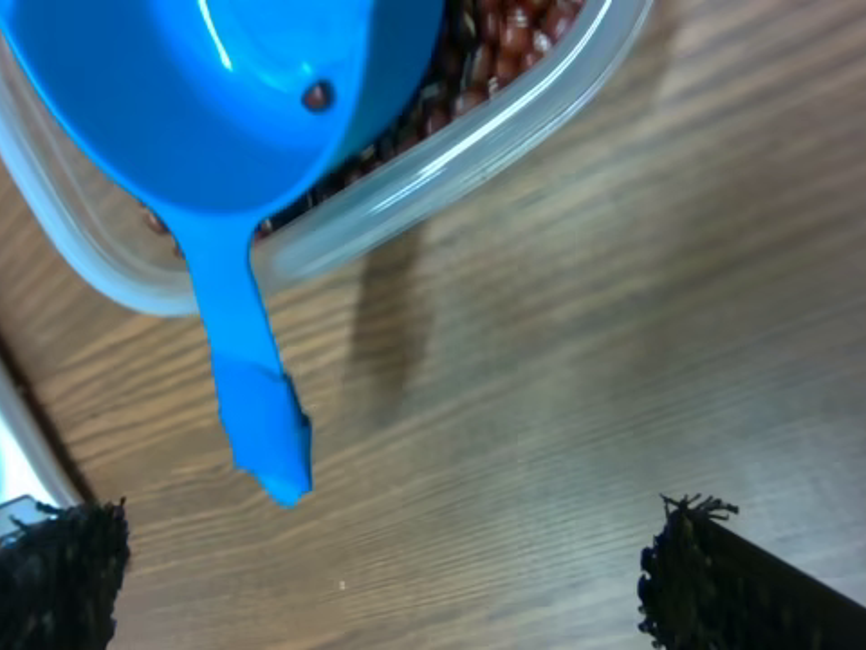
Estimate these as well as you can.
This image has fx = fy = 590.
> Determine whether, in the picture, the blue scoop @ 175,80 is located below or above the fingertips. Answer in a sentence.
The blue scoop @ 175,80 appears above the fingertips in the picture.
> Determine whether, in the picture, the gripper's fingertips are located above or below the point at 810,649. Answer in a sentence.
The gripper's fingertips appear above the point at 810,649 in the picture.
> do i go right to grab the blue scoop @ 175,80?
No
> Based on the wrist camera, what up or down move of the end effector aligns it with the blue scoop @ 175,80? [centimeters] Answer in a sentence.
Move 6.6 cm up.
